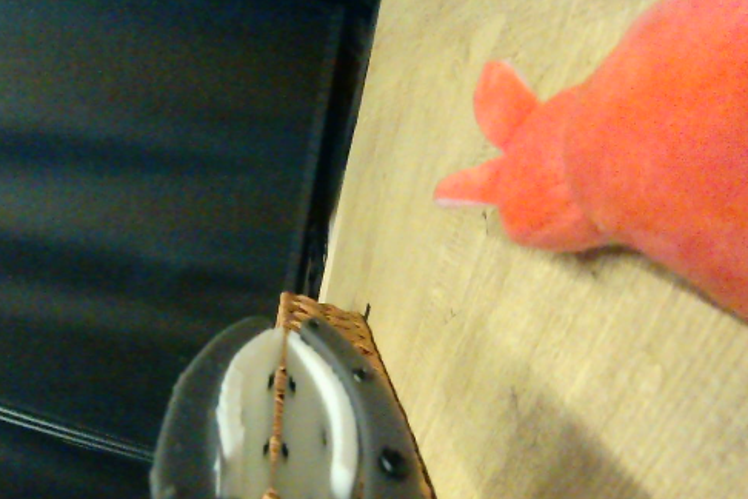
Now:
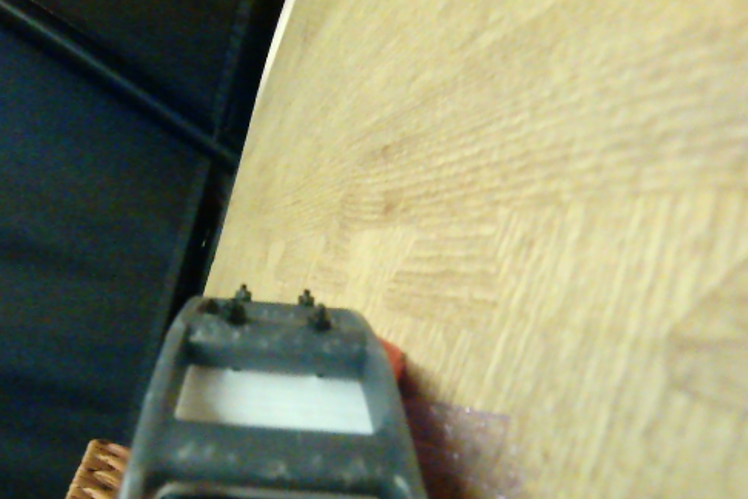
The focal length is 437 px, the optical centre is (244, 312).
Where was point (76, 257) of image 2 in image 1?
[222, 137]
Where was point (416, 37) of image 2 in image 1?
out of view
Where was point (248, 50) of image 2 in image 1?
out of view
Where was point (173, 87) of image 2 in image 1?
out of view
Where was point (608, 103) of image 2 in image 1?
out of view
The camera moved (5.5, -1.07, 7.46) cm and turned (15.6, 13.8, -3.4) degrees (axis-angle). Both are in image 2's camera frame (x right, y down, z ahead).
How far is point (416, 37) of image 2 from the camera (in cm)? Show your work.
Same point in image 1: out of view, so can't triangulate
Depth by eye ≈ 14.7 cm
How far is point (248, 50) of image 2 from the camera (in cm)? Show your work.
Same point in image 1: out of view, so can't triangulate
Depth by eye ≈ 74.0 cm
